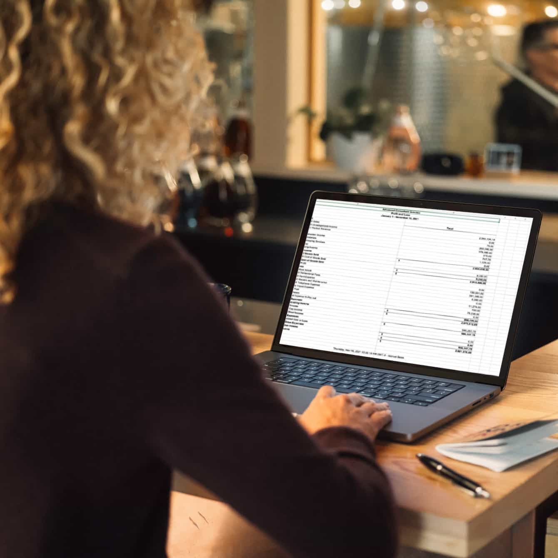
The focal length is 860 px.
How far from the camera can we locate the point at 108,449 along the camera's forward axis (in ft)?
2.11

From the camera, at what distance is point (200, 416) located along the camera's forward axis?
618 millimetres

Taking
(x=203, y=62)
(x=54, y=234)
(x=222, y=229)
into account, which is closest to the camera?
(x=54, y=234)

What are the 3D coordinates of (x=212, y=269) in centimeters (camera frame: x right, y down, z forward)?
(-21, -3, 276)

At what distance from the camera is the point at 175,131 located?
721 millimetres

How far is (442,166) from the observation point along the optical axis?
291 centimetres

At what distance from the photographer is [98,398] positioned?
2.06 feet

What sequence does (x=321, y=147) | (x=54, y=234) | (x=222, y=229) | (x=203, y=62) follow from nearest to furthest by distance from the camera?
(x=54, y=234), (x=203, y=62), (x=222, y=229), (x=321, y=147)

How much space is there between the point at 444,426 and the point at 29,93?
58cm

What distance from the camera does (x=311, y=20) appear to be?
10.5 feet

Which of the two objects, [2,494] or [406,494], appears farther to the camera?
[406,494]

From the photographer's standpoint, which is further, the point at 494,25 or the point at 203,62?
the point at 494,25

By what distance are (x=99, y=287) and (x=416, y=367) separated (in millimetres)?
621

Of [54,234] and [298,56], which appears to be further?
[298,56]

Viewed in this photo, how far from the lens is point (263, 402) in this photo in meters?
0.64

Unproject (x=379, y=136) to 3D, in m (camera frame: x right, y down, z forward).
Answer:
(0.35, -0.50, 3.01)

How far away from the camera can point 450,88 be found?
9.87 feet

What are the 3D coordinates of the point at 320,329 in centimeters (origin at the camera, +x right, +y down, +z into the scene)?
(6, 7, 121)

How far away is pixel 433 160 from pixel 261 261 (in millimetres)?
741

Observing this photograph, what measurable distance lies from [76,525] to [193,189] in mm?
2256

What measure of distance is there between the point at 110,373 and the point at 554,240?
2021 millimetres

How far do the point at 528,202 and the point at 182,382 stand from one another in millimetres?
2308

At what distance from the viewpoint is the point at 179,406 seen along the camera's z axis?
617 mm
